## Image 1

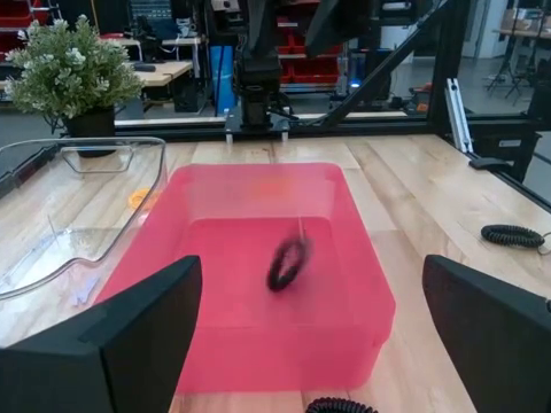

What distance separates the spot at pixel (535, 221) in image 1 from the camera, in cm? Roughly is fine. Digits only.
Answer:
44
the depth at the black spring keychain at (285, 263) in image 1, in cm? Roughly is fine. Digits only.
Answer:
37
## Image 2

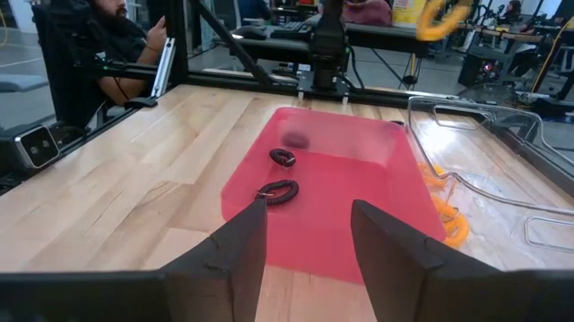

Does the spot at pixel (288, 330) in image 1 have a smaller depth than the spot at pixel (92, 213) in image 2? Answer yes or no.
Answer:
Yes
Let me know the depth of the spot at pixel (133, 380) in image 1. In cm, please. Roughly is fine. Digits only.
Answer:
7
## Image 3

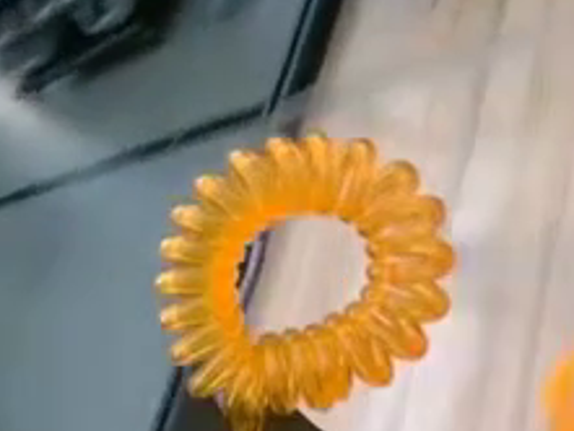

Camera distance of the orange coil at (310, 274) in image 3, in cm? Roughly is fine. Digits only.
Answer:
48
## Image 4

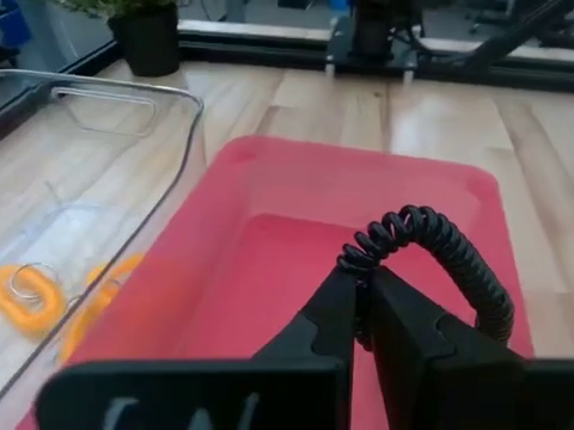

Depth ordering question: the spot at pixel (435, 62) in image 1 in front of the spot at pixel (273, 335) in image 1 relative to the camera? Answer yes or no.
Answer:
No
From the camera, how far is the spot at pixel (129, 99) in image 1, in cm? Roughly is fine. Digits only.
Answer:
66
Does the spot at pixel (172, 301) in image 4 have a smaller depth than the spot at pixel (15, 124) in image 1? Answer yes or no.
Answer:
Yes
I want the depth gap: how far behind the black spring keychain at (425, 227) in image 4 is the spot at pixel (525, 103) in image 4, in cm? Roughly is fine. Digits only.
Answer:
38
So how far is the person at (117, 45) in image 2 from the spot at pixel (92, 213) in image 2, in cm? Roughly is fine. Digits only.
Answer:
64
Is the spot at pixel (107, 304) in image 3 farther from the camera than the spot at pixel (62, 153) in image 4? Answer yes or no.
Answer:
Yes
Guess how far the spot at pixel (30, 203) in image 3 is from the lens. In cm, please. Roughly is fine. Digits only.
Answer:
340
